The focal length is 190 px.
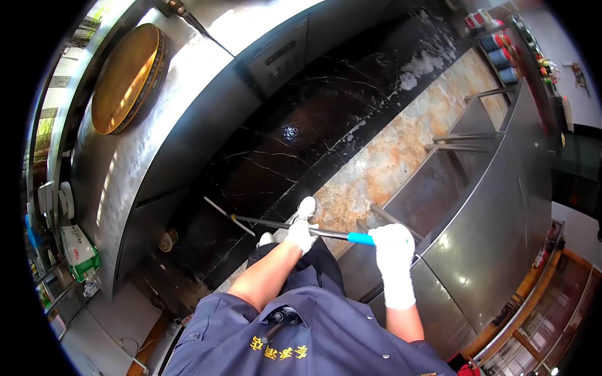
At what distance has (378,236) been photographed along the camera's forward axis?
404 mm

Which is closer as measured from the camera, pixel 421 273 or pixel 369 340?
pixel 369 340

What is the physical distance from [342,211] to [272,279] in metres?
1.078

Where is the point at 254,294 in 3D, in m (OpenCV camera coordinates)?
(-0.129, 0.199, 0.342)

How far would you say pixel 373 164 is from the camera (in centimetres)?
136.3

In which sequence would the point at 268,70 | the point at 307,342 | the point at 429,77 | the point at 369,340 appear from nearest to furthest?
1. the point at 307,342
2. the point at 369,340
3. the point at 268,70
4. the point at 429,77

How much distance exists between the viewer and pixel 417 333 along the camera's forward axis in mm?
319

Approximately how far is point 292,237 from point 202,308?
0.329m

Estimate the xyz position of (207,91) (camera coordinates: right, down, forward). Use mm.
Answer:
(-346, -330, 471)

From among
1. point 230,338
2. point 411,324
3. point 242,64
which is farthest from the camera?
point 242,64

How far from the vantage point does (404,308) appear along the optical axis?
0.353 meters

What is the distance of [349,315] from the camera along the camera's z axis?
31.6 centimetres

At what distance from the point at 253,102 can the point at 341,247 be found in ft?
3.763

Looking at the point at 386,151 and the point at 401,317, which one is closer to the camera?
the point at 401,317

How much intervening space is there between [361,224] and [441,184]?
726mm

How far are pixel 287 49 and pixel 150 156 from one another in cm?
68.5

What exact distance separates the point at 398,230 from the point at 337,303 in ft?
0.647

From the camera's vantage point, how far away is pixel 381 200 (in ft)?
4.834

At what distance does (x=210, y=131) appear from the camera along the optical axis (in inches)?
29.33

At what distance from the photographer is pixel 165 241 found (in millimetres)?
1136

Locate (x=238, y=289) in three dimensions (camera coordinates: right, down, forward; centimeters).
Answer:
(-15.9, 18.6, 33.4)

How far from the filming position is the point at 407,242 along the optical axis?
1.216 ft

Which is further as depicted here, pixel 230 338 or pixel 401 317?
pixel 401 317
